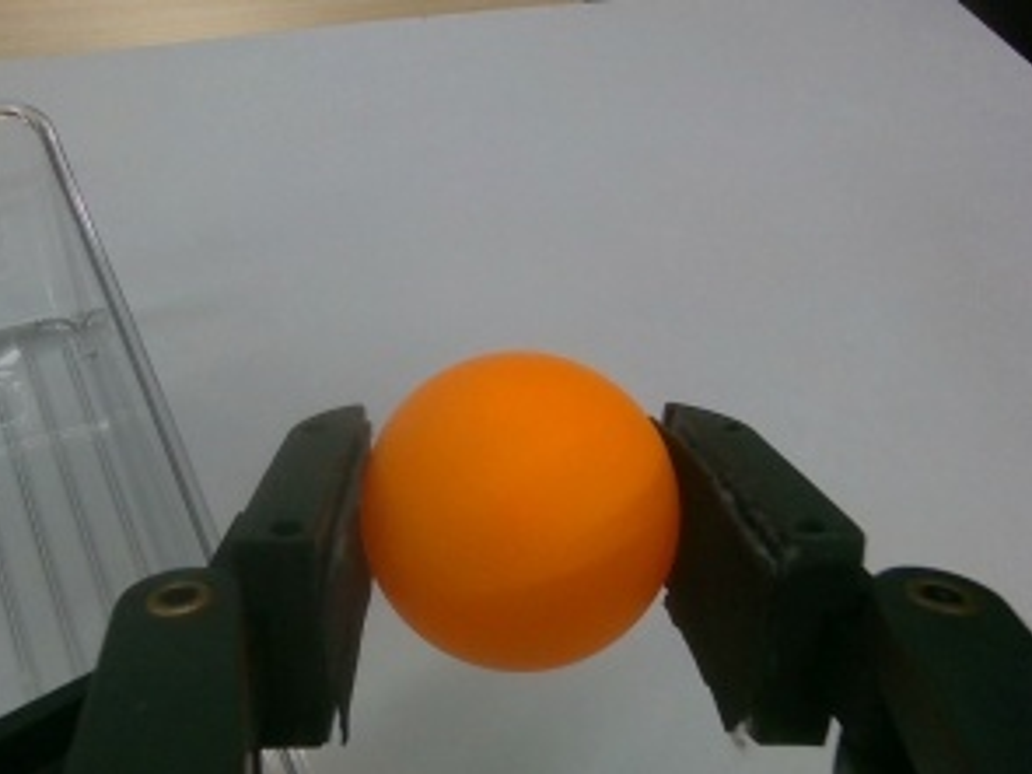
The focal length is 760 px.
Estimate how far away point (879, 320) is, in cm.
31.5
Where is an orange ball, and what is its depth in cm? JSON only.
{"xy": [519, 485], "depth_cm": 7.2}
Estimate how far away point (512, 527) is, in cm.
7.3
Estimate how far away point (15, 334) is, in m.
0.215
